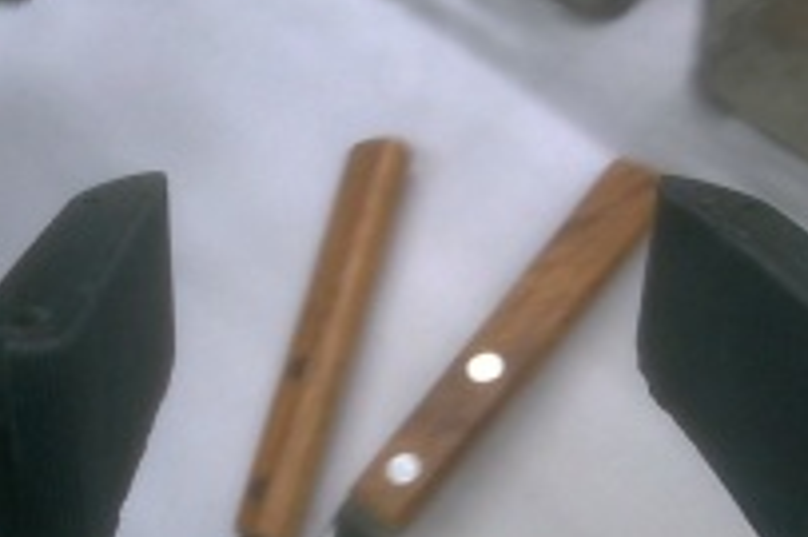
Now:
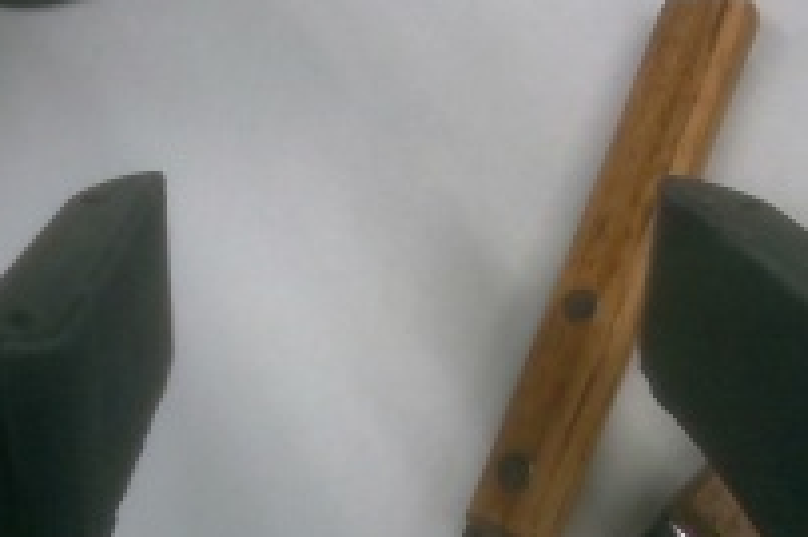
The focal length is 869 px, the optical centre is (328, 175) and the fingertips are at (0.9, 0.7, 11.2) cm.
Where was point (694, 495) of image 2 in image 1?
[358, 479]
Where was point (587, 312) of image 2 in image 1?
[301, 372]
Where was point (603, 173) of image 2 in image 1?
[315, 272]
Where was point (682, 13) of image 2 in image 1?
[358, 155]
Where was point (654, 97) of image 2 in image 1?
[344, 215]
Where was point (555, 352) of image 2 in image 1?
[284, 403]
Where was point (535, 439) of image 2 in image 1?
[270, 466]
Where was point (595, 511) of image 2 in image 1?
[321, 510]
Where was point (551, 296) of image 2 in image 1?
[284, 363]
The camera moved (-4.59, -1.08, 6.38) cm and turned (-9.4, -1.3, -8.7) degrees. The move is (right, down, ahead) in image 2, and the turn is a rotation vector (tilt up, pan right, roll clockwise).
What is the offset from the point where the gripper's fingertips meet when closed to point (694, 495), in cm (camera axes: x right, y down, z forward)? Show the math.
Match in image 1: (358, 479)
Lens distortion: small
With the camera's turn undone = (358, 479) rotated by (9.4, 1.3, 8.7) degrees = (342, 329)
Parallax in x = 342 - 694 = -352 px
Pixels from centre = 342 - 328 = 14 px
Depth = (focal length · move right - pixels from centre · move ahead) / parallax = (869 · (-4.59) - 14 · 6.38) / (-352) = (-3988.71 - 89.32) / (-352) = -4078.03 / (-352) = 11.6 cm
Right of the camera = (x - centre x) · depth / focal length = (694 - 328) · 11.6 / 869 = 4.9 cm
Down from the camera = (y - centre y) · depth / focal length = (495 - 175) · 11.6 / 869 = 4.3 cm
Offset = (right, down, depth) - fingertips = (4.9, 4.3, 11.6) - (0.9, 0.7, 11.2) = (4.0, 3.6, 0.4) cm
Would closing now pinch that exact spot? no
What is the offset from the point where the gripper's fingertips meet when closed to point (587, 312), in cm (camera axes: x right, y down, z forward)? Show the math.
Match in image 1: (301, 372)
Lens distortion: small
With the camera's turn undone = (301, 372) rotated by (9.4, 1.3, 8.7) degrees = (303, 222)
Parallax in x = 303 - 587 = -284 px
Pixels from centre = 303 - 328 = -25 px
Depth = (focal length · move right - pixels from centre · move ahead) / parallax = (869 · (-4.59) - (-25) · 6.38) / (-284) = (-3988.71 - (-159.5)) / (-284) = -3829.21 / (-284) = 13.5 cm
Right of the camera = (x - centre x) · depth / focal length = (587 - 328) · 13.5 / 869 = 4.0 cm
Down from the camera = (y - centre y) · depth / focal length = (312 - 175) · 13.5 / 869 = 2.1 cm
Offset = (right, down, depth) - fingertips = (4.0, 2.1, 13.5) - (0.9, 0.7, 11.2) = (3.1, 1.4, 2.3) cm
Would closing now pinch that exact spot? no
